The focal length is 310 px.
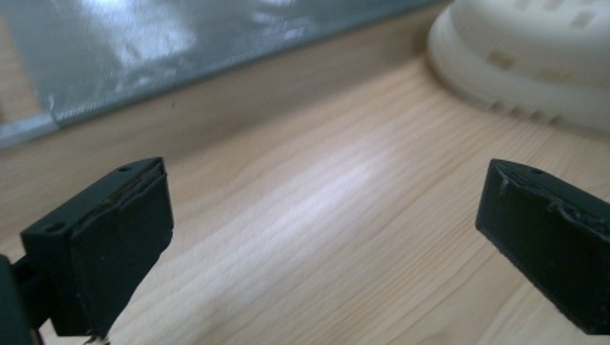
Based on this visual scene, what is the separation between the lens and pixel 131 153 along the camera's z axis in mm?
176

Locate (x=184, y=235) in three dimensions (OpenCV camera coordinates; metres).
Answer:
(-0.059, 0.031, 0.155)

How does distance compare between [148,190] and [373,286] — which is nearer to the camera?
[148,190]

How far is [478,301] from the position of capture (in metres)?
0.16

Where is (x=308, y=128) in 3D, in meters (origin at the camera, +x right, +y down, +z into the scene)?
(0.003, -0.028, 0.204)

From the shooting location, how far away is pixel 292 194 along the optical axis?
176mm

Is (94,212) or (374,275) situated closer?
(94,212)

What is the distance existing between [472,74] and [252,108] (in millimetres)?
161

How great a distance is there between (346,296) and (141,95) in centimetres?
17.0

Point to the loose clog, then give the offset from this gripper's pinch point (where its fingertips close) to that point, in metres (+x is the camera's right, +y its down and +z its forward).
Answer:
(534, 65), offset (0.147, -0.080, 0.099)

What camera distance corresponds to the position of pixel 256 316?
139mm

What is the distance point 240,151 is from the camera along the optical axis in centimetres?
18.7

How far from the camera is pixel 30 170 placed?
6.34 inches

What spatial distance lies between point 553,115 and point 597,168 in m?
0.05

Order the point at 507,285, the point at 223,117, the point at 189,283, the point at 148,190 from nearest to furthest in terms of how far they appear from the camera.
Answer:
the point at 148,190, the point at 189,283, the point at 507,285, the point at 223,117

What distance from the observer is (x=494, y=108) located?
243 millimetres

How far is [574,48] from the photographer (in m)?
0.20

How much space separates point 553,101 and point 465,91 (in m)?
0.06
